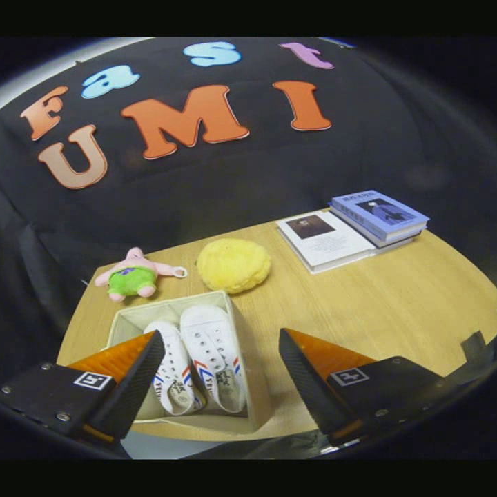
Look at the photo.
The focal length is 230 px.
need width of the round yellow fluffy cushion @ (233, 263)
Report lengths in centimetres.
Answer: About 16.8 cm.
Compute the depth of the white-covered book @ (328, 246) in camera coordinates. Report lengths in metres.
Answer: It's 0.525 m away.
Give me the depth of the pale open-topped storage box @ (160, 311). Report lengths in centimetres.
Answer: Estimated at 32.7 cm.
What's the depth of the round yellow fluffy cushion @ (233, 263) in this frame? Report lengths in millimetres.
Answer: Somewhere near 463 mm.
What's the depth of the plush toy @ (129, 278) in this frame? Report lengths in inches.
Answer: Maybe 21.3 in.
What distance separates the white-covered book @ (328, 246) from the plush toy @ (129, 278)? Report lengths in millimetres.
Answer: Estimated: 514 mm.
